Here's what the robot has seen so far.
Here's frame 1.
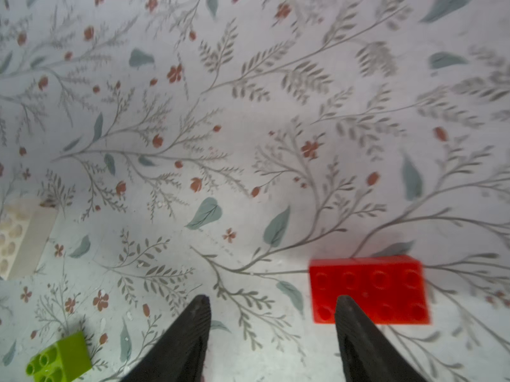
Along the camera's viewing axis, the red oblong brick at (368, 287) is 117 mm out.
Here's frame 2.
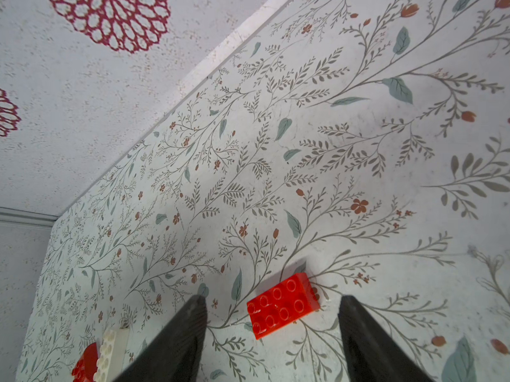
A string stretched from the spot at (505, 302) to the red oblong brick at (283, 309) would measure 152 mm.
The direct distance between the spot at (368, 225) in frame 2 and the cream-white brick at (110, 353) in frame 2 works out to 400 mm.
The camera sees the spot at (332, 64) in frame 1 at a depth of 159 mm.
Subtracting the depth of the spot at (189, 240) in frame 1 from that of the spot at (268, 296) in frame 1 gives -25 mm.
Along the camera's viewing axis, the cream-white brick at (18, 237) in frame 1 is 216 mm out.
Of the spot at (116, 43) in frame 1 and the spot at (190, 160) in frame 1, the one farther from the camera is the spot at (116, 43) in frame 1.
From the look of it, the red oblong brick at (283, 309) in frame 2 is 189 mm from the camera.
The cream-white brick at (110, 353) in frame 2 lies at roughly 338 mm from the camera.
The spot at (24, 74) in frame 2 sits 417 mm from the camera.
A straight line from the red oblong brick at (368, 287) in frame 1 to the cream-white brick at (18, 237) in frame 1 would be 298 mm long.
